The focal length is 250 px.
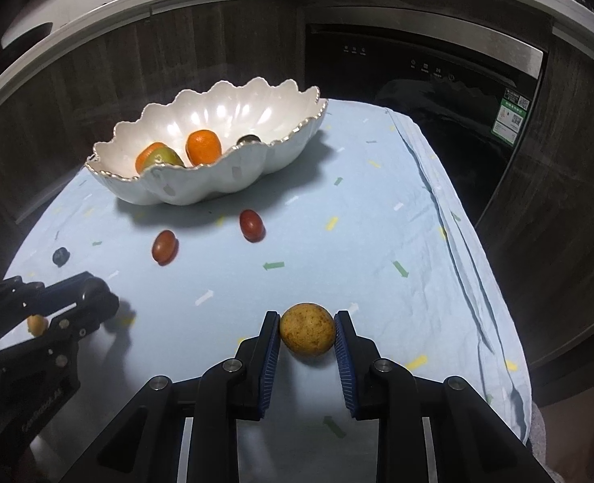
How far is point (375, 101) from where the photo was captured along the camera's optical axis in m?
0.474

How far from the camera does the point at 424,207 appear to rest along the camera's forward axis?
210mm

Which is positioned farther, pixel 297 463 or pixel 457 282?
pixel 457 282

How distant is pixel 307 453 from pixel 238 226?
171 millimetres

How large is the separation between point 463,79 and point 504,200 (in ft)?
0.701

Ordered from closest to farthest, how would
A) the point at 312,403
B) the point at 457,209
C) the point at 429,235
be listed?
the point at 312,403
the point at 429,235
the point at 457,209

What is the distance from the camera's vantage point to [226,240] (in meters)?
0.194

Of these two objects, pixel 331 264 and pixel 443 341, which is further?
pixel 331 264

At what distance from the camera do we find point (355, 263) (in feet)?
0.563

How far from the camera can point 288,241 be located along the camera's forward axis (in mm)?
190

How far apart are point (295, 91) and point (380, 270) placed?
0.269 meters

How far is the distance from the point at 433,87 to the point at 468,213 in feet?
0.801

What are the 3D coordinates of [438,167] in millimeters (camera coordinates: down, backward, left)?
(-90, -255, -168)

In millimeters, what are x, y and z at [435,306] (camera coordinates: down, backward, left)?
(43, -143, -92)

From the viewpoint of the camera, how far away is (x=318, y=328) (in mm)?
102

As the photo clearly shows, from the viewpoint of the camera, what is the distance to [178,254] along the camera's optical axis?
185 millimetres

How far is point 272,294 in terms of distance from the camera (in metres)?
0.159

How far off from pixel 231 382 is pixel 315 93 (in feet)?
0.990

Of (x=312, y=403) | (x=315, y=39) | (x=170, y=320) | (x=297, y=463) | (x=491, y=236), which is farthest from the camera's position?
(x=315, y=39)

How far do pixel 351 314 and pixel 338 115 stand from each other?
338 mm

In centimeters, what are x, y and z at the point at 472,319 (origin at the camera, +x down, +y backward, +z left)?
(5.2, -13.1, -11.9)

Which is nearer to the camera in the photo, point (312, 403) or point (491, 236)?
point (312, 403)

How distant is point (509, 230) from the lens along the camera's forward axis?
314 millimetres
